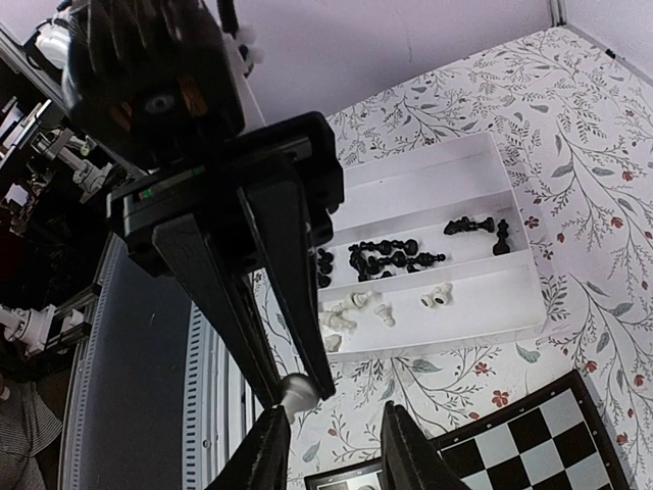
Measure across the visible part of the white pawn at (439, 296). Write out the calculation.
Physical size ≈ 3.2 cm
Edge pixels: (423, 304), (450, 291)
Size in the image = √((450 − 423)² + (304 − 291)²) = 30 px
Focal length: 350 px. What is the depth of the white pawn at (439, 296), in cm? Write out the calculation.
Depth = focal length × physical size / size in the image = 350 × 3.2 / 30 = 37.3 cm
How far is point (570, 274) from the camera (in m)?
0.30
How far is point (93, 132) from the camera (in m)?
0.07
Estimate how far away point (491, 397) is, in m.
0.28
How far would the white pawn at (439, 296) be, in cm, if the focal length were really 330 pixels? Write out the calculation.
Depth = focal length × physical size / size in the image = 330 × 3.2 / 30 = 35.2 cm
